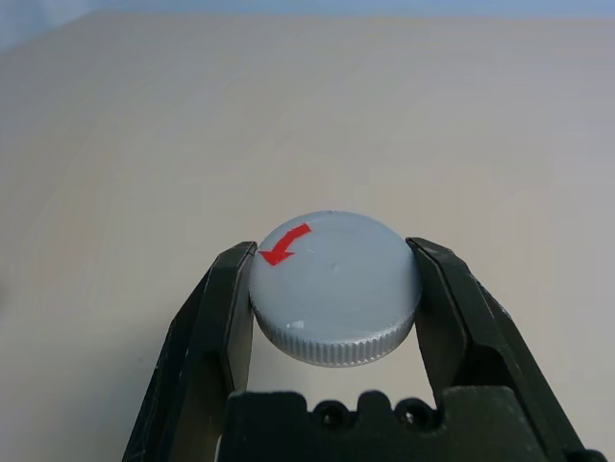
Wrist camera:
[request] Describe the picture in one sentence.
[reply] A black gripper holds a round grey cap with a red arrow on top, above a plain pale surface.
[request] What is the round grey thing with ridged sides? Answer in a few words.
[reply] A screw cap or lid
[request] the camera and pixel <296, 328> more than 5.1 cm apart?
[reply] Yes.
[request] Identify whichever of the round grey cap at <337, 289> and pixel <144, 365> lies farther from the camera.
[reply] Pixel <144, 365> is more distant.
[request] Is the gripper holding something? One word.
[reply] Yes
